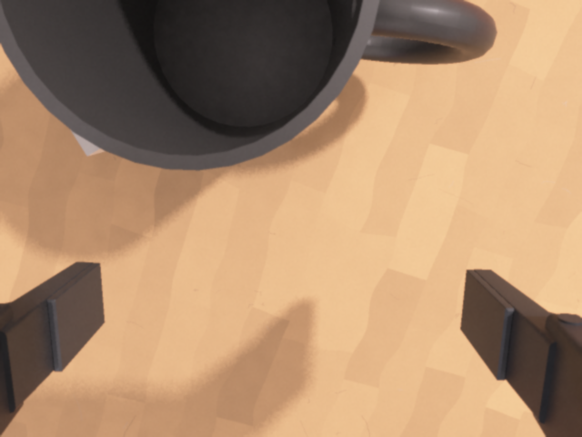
1. Give me the range from the camera to point x=129, y=10. Measure in centimeters.
16.3 cm.
2. I want to know how far point x=47, y=205 is from the camera. Measure in centimeters.
About 21.2 cm.
3. How far from the camera would you say the mug located at x=217, y=66 is? Measure in centimeters.
Roughly 19.3 cm from the viewpoint.
4. Tell me how far it is between point x=47, y=205 and the mug located at x=217, y=66. Measure in centimeters.
roughly 9.5 cm
